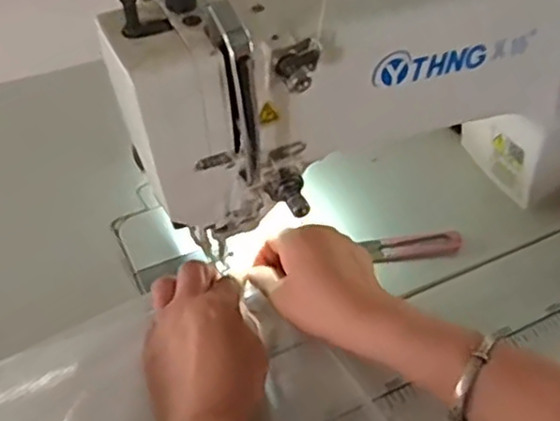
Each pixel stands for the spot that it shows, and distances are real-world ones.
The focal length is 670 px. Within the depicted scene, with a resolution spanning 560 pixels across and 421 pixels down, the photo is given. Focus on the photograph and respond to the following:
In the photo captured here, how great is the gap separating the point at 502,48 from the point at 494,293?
0.291m

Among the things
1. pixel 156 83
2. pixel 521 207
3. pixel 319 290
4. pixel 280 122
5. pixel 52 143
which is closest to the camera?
pixel 156 83

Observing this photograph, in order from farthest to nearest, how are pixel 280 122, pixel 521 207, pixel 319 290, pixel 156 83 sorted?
pixel 521 207, pixel 319 290, pixel 280 122, pixel 156 83

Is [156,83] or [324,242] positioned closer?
[156,83]

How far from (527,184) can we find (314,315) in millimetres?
243

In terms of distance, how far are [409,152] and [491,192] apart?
85 millimetres

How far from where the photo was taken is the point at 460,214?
1.985 ft

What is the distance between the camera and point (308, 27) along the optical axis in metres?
0.384

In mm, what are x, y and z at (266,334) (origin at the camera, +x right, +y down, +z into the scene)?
(-9, 92, 498)

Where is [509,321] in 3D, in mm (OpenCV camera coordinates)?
(227, 109, 639)

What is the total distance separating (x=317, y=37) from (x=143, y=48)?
9.3cm

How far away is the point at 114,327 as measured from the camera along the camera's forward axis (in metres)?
0.501

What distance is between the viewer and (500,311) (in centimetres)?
64.0

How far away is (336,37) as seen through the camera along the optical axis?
39.2 cm

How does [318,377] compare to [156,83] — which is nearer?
[156,83]

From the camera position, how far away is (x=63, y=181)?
0.670 metres

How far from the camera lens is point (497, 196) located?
1.969 feet

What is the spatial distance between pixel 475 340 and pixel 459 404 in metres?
0.041

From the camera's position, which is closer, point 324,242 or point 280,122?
point 280,122

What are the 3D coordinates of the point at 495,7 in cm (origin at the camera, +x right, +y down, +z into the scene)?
(14.1, -13.2, 43.5)

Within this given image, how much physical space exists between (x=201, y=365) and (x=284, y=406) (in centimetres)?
7.1

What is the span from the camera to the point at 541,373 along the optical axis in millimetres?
382

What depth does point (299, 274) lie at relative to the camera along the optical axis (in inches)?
18.32
